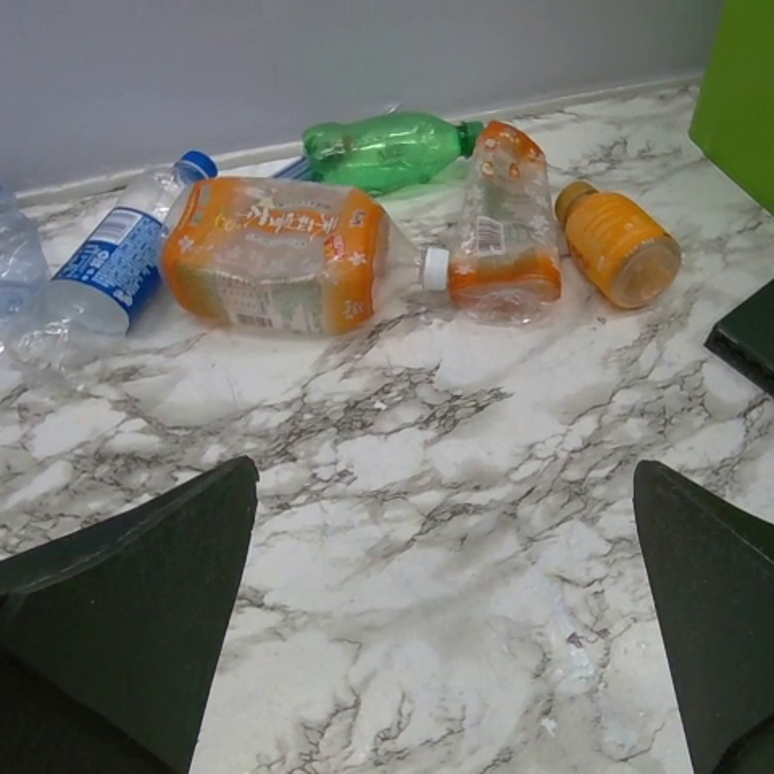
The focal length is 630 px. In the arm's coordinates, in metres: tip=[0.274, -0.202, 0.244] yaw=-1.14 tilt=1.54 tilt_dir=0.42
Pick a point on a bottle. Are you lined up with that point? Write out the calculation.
Bottle: at (620, 245)
Going straight down, the gripper lands at: (435, 700)
Gap right in the image ≈ 0.124 m
Gap up in the image ≈ 0.289 m
Image right, in the arm's axes = (cos(yaw), sin(yaw)) = (cos(-1.14), sin(-1.14)) = (0.418, -0.909)
Image up, in the arm's axes = (-sin(yaw), cos(yaw)) = (0.909, 0.418)
Move = gap right × image right + gap up × image up = 0.124 × (0.418, -0.909) + 0.289 × (0.909, 0.418) = (0.315, 0.008) m
Goal = tip + move = (0.274, -0.202) + (0.315, 0.008) = (0.589, -0.194) m
Distance to move = √(0.315² + 0.008²) = 0.315 m
Lined up (within 0.02 m)? 0.315 ≥ 0.02, so no
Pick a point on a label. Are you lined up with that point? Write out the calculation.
Label: at (115, 262)
Going straight down, the gripper lands at: (435, 700)
Gap right in the image ≈ -0.231 m
Gap up in the image ≈ 0.264 m
Image right, in the arm's axes = (cos(yaw), sin(yaw)) = (cos(-1.14), sin(-1.14)) = (0.418, -0.909)
Image up, in the arm's axes = (-sin(yaw), cos(yaw)) = (0.909, 0.418)
Move = gap right × image right + gap up × image up = -0.231 × (0.418, -0.909) + 0.264 × (0.909, 0.418) = (0.143, 0.320) m
Goal = tip + move = (0.274, -0.202) + (0.143, 0.320) = (0.417, 0.118) m
Distance to move = √(0.143² + 0.320²) = 0.350 m
Lined up (within 0.02 m)? 0.350 ≥ 0.02, so no
